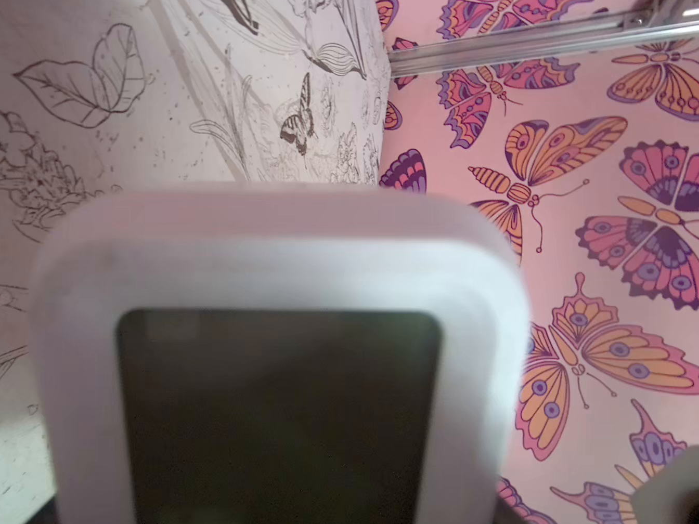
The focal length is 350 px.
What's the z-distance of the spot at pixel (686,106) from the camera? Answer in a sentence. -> Measured from the camera, the spot at pixel (686,106) is 64.1 cm away.
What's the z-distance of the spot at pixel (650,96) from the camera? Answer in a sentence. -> Measured from the camera, the spot at pixel (650,96) is 65.5 cm away.
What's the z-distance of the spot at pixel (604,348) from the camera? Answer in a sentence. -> Measured from the camera, the spot at pixel (604,348) is 61.2 cm away.
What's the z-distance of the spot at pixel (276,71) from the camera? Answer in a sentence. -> Measured from the camera, the spot at pixel (276,71) is 29.9 cm away.
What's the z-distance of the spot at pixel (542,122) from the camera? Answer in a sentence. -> Measured from the camera, the spot at pixel (542,122) is 68.9 cm away.
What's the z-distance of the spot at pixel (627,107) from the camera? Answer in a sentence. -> Measured from the camera, the spot at pixel (627,107) is 66.0 cm away.
